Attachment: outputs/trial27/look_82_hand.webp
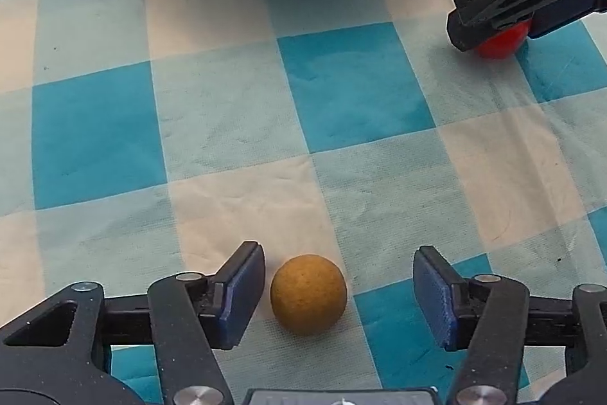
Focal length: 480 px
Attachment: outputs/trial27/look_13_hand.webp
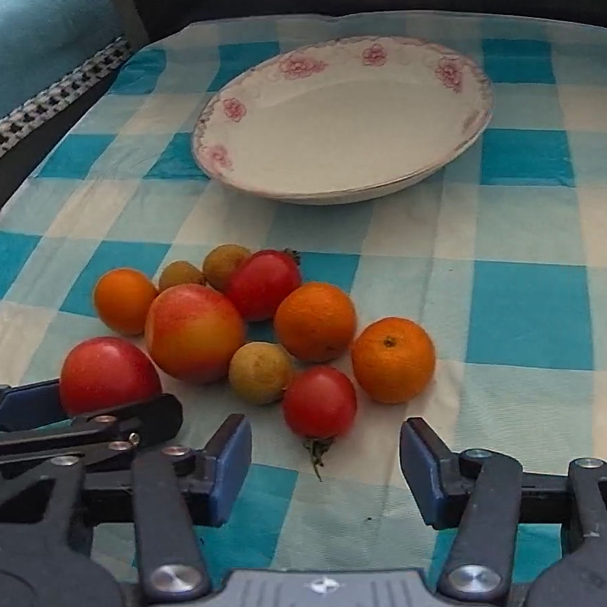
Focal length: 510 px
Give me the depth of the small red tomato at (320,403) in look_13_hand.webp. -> The small red tomato at (320,403) in look_13_hand.webp lies at roughly 18.5 cm from the camera.
